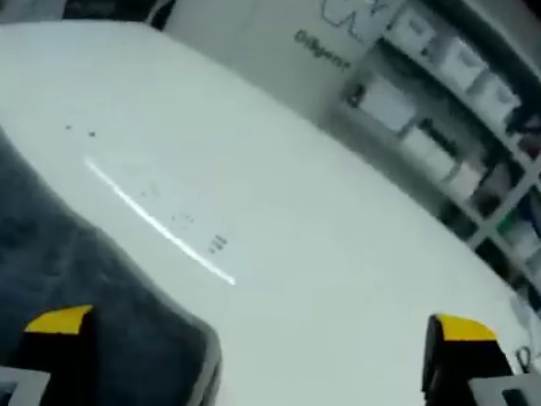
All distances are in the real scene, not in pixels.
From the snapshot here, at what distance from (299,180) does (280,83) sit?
2157mm

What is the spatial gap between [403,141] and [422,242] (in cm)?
168.0

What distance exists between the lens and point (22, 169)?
18.9cm

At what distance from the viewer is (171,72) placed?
0.567m

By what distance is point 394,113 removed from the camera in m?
1.950

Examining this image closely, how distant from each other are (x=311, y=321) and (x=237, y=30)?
8.500 feet

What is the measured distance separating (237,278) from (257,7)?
2.543 m

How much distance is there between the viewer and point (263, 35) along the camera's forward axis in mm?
2221

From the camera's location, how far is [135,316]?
0.175m

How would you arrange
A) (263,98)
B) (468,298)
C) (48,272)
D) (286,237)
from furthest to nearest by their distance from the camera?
1. (263,98)
2. (468,298)
3. (286,237)
4. (48,272)

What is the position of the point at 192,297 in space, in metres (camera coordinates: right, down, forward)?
(-0.066, 0.082, 0.232)

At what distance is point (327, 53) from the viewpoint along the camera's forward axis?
7.088 feet

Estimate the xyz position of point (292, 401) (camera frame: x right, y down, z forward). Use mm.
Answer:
(21, 167, 201)

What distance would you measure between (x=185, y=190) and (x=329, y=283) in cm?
20.4

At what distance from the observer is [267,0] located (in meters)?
2.047

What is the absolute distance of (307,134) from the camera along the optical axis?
70.2 centimetres

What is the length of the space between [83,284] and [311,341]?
0.210 meters

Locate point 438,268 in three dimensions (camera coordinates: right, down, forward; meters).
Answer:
(0.371, 0.148, 0.546)

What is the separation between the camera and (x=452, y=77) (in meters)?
1.536

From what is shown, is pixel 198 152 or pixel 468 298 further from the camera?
pixel 468 298

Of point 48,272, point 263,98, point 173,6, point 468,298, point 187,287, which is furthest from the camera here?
point 173,6

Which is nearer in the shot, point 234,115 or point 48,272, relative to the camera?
point 48,272

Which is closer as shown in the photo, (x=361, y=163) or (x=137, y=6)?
(x=361, y=163)
